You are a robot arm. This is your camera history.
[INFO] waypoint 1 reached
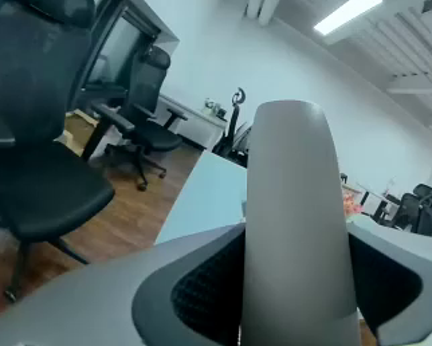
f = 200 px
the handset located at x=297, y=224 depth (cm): 9.9
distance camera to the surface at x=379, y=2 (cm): 88.2
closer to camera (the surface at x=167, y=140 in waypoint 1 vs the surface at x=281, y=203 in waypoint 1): surface at x=281, y=203 in waypoint 1
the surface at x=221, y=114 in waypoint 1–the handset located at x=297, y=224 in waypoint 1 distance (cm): 259.8
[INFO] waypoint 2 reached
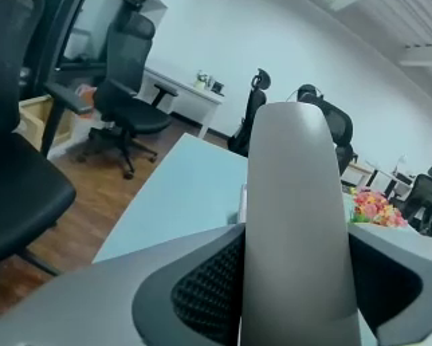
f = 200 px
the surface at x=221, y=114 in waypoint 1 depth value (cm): 258.4
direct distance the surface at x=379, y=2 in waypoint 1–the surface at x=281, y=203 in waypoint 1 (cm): 198.1
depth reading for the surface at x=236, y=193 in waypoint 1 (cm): 78.0
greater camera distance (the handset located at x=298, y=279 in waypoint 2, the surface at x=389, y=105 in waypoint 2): surface at x=389, y=105 in waypoint 2
